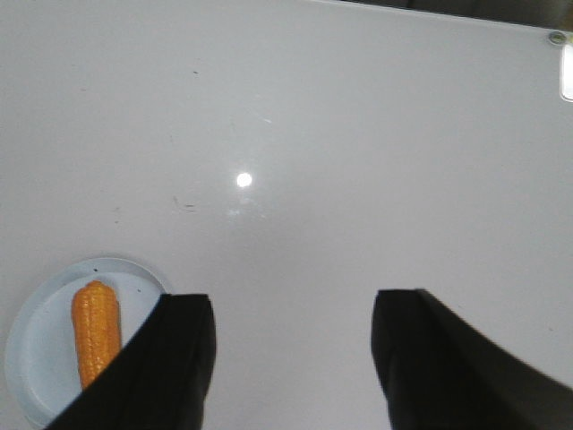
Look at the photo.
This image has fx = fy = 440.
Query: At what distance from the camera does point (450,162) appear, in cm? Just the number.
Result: 57.8
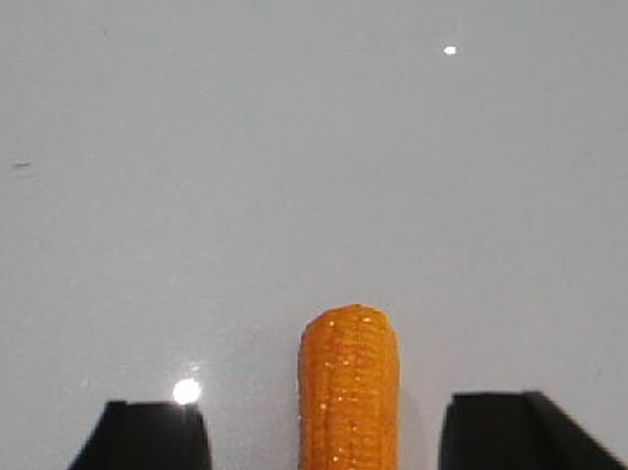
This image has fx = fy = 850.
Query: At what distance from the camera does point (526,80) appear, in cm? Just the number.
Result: 53.3
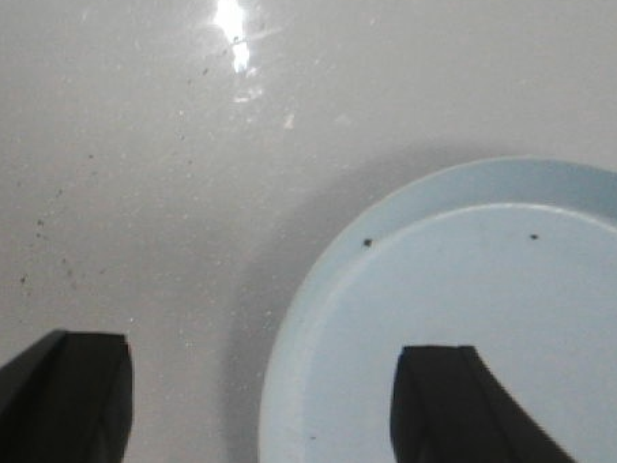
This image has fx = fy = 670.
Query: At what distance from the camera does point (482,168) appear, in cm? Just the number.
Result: 25.2
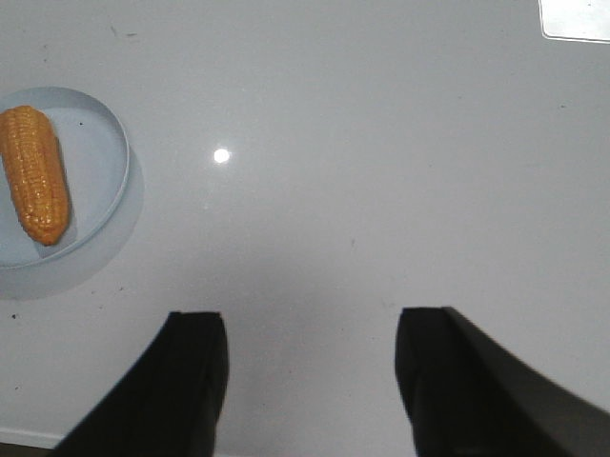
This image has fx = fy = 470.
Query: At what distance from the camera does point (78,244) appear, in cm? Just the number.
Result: 40.5
